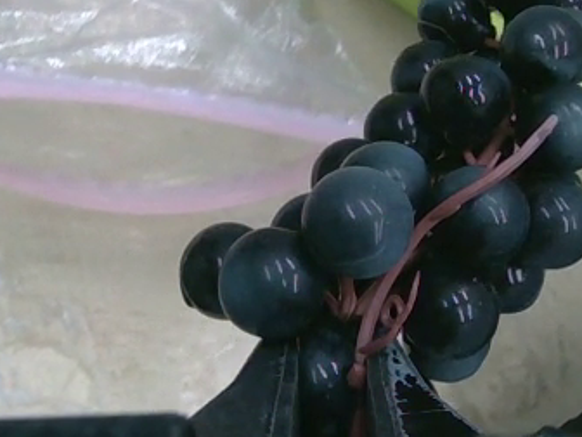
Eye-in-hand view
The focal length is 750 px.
**what depth is pixel (x=413, y=337) at
(Unit: inches) Round it. Number only.**
5

**Which is at a greater distance from the camera, pixel (x=506, y=330) or pixel (x=506, y=219)?**
pixel (x=506, y=330)

**How far away from the viewer does pixel (x=156, y=130) sit? (Unit: inches) Round it. Number only.**
15

**Report the depth value at pixel (x=536, y=271). (Unit: inches) Round it. Number only.**
6

**Which sits further from the lens, pixel (x=492, y=328) or pixel (x=80, y=118)?**
pixel (x=80, y=118)

